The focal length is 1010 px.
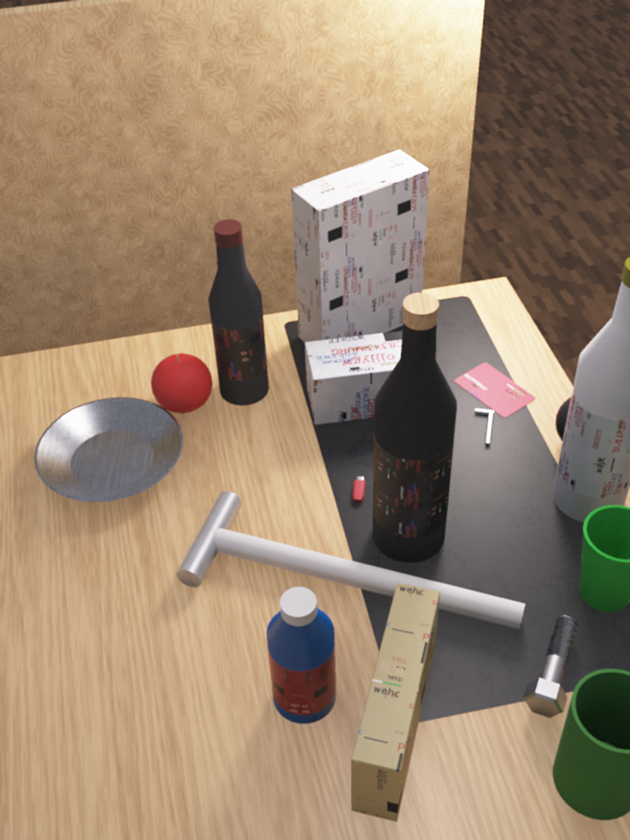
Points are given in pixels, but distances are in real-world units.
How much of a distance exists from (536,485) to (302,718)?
38.0 centimetres

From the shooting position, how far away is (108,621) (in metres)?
0.994

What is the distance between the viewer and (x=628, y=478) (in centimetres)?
103.4

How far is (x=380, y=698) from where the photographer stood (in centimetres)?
82.5

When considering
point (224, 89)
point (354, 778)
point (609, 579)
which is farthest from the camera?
point (224, 89)

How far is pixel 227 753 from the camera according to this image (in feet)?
2.916

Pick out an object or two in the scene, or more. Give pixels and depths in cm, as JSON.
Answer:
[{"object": "cup", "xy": [601, 568], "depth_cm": 93.6}, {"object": "plug", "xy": [358, 490], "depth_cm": 109.9}]

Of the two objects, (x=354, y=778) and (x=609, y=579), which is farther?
(x=609, y=579)

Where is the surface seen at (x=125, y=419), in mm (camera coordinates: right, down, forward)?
(-222, 0, 1188)

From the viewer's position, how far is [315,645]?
839mm

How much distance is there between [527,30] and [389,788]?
3589 millimetres

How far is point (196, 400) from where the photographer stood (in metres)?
1.175

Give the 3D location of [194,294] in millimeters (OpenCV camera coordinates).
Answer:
(-183, -191, 1536)

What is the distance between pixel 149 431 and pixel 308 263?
0.270m

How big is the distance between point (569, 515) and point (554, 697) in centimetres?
24.3

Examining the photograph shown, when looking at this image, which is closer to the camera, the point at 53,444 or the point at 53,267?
the point at 53,444

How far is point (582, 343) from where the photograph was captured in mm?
2492

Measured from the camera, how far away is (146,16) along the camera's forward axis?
1.244 meters
